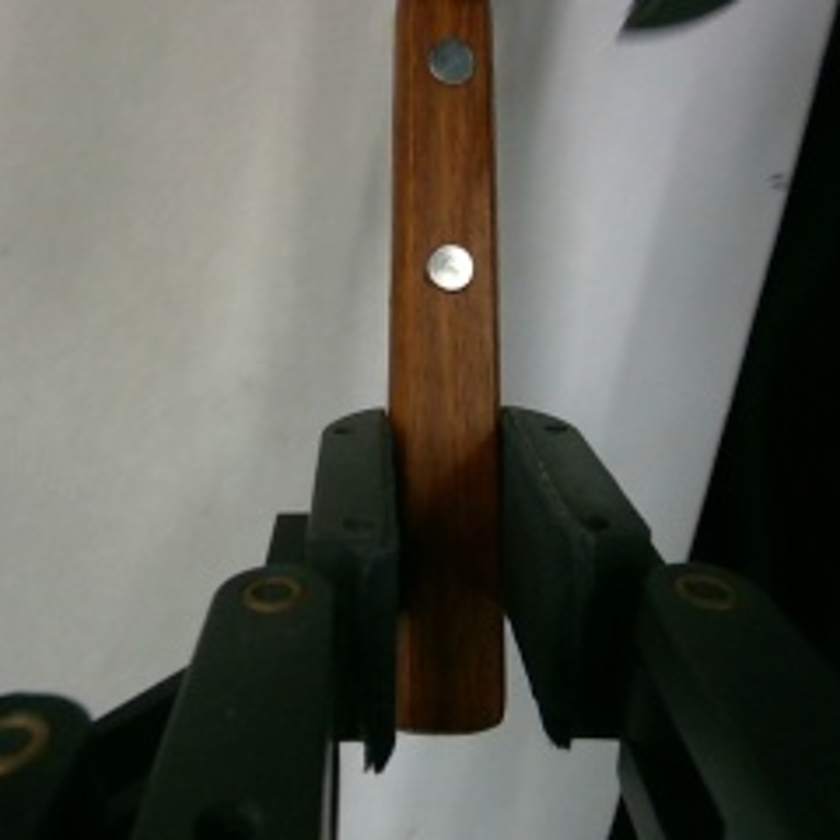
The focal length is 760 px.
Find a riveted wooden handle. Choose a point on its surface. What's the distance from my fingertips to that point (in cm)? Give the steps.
Where the fingertips would meet: at (445, 471), depth: about 11.4 cm
Riveted wooden handle: at (446, 334), depth: about 9.0 cm
Forward = object depth - fingertip depth = 9.0 - 11.4 = -2.4 cm
Right of the fingertips: about -0.2 cm
Down from the fingertips: about -1.8 cm
Total distance = sqrt(forward^2 + right^2 + down^2) = sqrt((-2.4)^2 + (-0.2)^2 + (-1.8)^2) = 3.0 cm
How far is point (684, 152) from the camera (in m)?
0.142
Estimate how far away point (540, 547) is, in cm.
7.8
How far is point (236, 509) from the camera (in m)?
0.146
